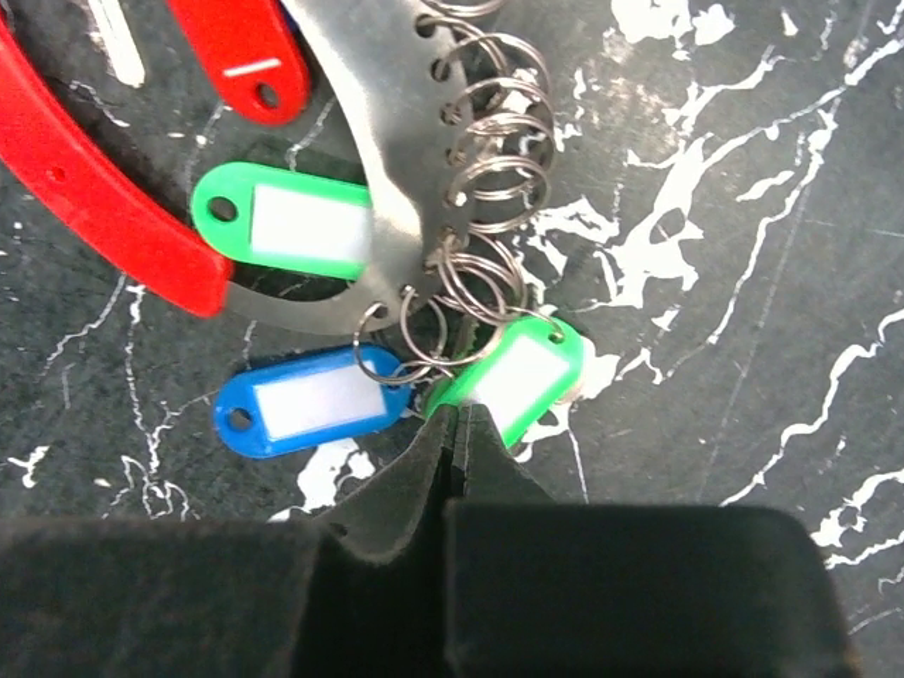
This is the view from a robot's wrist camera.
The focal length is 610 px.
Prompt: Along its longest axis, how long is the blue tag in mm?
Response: About 43 millimeters.

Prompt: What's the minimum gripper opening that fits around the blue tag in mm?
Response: About 21 millimeters.

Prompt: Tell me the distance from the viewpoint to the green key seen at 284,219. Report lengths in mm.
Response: About 128 millimeters.

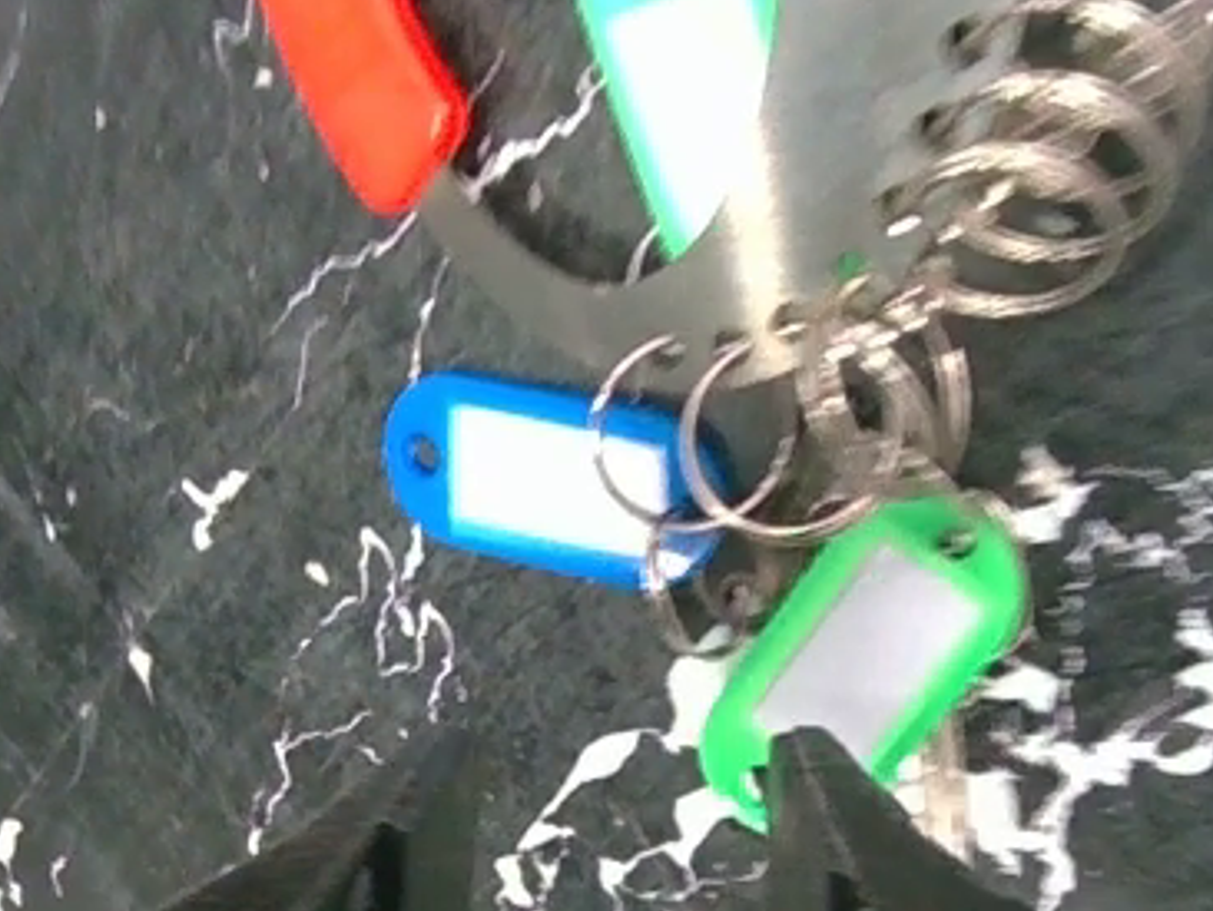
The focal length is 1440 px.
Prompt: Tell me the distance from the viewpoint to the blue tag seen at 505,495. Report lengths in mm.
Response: About 178 millimeters.

